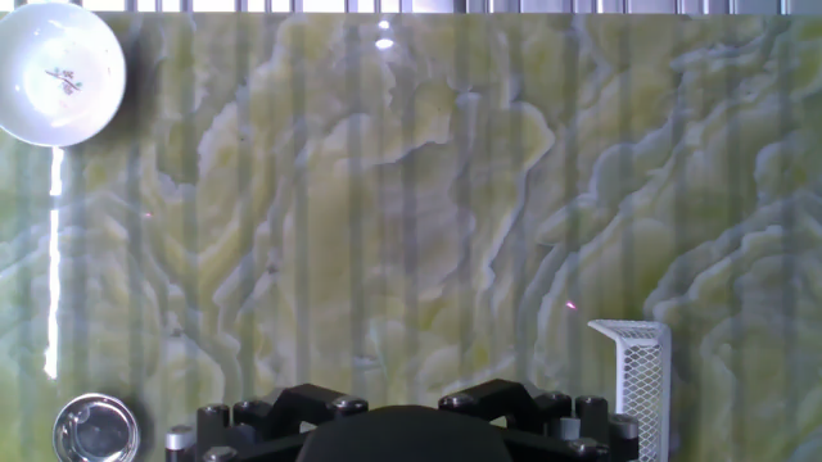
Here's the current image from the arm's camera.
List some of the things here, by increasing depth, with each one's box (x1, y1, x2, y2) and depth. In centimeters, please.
- white mesh metal basket: [588, 320, 672, 462]; 36.6 cm
- white bowl: [0, 3, 126, 146]; 41.7 cm

